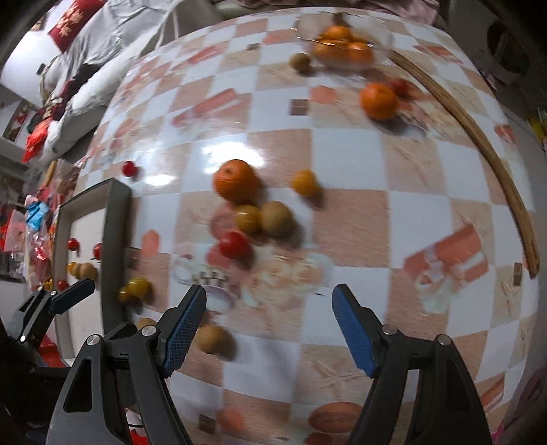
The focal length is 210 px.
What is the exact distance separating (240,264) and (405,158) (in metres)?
0.177

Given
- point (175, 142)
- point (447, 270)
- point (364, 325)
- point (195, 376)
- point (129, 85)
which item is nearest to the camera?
point (364, 325)

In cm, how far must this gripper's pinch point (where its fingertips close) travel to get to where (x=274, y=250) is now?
4.6

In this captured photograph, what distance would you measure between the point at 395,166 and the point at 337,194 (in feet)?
0.203

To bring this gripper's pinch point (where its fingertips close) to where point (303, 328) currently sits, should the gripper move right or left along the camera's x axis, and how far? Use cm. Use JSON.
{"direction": "right", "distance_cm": 2.6}

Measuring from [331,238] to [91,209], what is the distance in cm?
34.8

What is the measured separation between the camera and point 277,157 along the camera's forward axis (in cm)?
18.3

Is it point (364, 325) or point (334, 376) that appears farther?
point (334, 376)

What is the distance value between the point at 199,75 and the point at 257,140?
186mm

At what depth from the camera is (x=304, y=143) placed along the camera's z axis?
179 mm

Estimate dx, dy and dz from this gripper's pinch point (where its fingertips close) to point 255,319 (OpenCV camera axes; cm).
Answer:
(-1.2, 3.3, 3.3)

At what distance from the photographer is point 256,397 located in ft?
0.483

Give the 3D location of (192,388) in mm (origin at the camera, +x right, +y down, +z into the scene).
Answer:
(-78, 159, 163)

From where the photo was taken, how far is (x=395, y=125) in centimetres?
16.0

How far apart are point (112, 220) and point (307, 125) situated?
0.778 ft

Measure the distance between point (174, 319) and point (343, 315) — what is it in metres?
0.080

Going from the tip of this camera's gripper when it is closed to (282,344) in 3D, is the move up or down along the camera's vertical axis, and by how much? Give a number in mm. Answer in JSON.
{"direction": "down", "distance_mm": 53}

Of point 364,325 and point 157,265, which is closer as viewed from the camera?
point 364,325

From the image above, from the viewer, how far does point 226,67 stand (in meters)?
0.231

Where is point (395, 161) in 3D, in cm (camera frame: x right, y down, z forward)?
(11.4, -6.5, 15.5)

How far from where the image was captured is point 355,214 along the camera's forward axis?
0.157m

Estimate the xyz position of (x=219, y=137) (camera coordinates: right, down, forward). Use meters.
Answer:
(-0.052, -0.102, 0.204)

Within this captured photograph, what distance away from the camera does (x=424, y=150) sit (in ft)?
0.488

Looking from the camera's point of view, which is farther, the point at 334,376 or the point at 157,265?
the point at 157,265

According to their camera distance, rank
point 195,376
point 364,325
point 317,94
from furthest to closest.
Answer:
1. point 317,94
2. point 195,376
3. point 364,325

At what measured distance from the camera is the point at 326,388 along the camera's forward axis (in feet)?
0.446

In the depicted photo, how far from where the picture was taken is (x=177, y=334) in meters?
0.073
